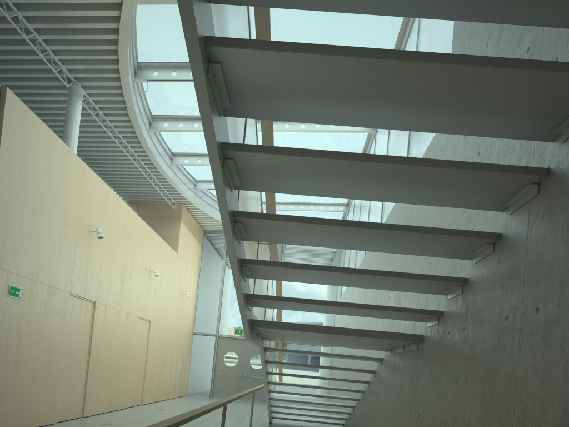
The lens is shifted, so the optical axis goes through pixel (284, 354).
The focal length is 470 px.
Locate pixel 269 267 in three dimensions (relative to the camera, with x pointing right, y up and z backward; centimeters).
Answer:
(-10, 59, -320)

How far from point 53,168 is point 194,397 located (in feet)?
32.3

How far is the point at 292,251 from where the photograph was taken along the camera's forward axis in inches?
633

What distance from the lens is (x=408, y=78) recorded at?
71.0 inches

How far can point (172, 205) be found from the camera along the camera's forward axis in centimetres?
1323

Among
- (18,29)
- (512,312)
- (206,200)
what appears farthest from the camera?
(206,200)

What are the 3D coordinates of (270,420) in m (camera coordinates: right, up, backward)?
(-0.28, -1.34, -9.72)

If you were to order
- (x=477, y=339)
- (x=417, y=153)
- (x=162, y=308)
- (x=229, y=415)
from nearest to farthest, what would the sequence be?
1. (x=477, y=339)
2. (x=417, y=153)
3. (x=229, y=415)
4. (x=162, y=308)

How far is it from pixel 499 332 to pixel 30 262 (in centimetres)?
592

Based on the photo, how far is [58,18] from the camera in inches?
236

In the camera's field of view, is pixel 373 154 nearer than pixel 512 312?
Yes

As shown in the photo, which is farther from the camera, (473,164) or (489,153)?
(489,153)

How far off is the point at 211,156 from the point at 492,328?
5.72 feet

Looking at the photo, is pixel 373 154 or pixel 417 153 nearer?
pixel 373 154

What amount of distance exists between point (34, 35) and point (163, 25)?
1.71 m

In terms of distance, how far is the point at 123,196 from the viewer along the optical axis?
12.8 m

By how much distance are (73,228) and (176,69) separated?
122 inches

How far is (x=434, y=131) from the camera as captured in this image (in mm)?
2163

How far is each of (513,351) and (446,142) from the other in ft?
7.84

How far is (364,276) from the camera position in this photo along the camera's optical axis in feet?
10.5

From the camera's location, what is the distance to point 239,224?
280cm

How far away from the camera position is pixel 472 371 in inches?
113

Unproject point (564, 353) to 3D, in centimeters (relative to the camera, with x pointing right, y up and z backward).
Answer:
(113, 1, -190)
